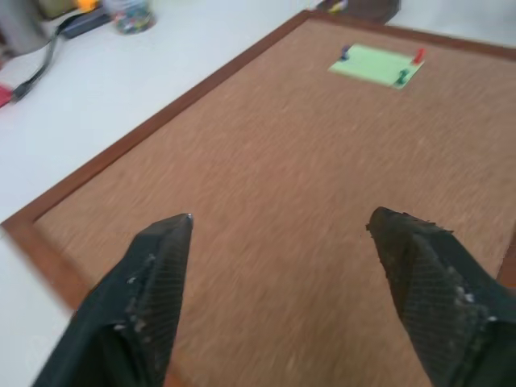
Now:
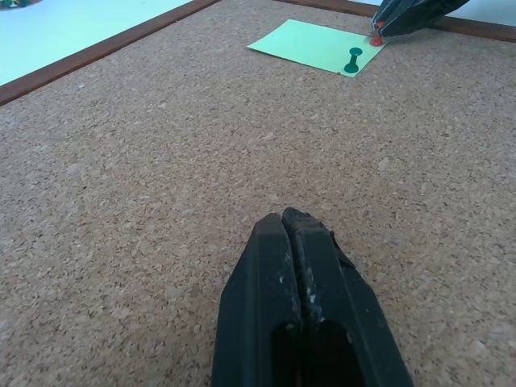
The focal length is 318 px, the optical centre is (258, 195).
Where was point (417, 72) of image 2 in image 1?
[442, 84]
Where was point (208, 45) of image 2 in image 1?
[301, 65]
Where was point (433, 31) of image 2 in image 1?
[456, 50]
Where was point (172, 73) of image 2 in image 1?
[284, 86]
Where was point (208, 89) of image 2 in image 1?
[310, 97]
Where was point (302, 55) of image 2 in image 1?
[367, 72]
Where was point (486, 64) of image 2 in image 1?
[489, 77]
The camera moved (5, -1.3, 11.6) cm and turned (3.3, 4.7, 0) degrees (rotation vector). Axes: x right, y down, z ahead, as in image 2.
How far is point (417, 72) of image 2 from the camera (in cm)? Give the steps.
Same point in image 1: (442, 84)
Lens distortion: small
Without the rotation = (442, 84) rotated by (-3.3, -4.7, 0) degrees = (406, 108)
Disparity in y = 108 − 72 = 36 px
Pixels from centre = 108 − 195 = -87 px
Depth = (focal length × move down − pixels from centre × move ahead) ÷ disparity = (318 × (-1.3) − (-87) × 11.6) ÷ 36 = (-413.4 − (-1009.2)) ÷ 36 = 595.8 ÷ 36 = 16.5 cm
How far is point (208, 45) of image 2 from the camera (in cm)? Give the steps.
Same point in image 1: (301, 65)
Lens distortion: small
Without the rotation = (301, 65) rotated by (-3.3, -4.7, 0) degrees = (274, 87)
Disparity in x = 274 − 208 = 66 px
Pixels from centre = 274 − 258 = 16 px
Depth = (focal length × move right − pixels from centre × move ahead) ÷ disparity = (318 × 5 − 16 × 11.6) ÷ 66 = (1590 − 185.6) ÷ 66 = 1404.4 ÷ 66 = 21.3 cm
